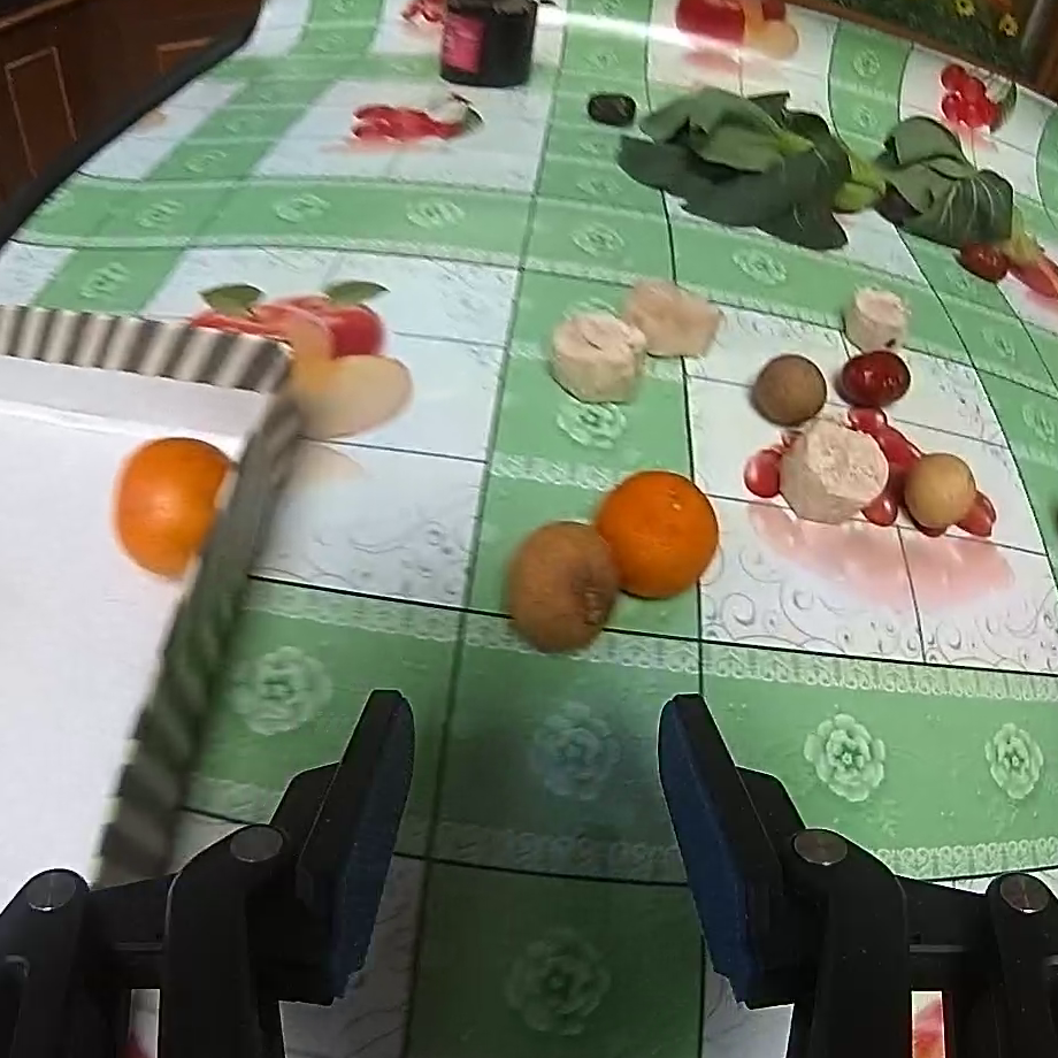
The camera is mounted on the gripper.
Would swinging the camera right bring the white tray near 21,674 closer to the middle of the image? no
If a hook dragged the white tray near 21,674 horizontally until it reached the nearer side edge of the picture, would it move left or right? left
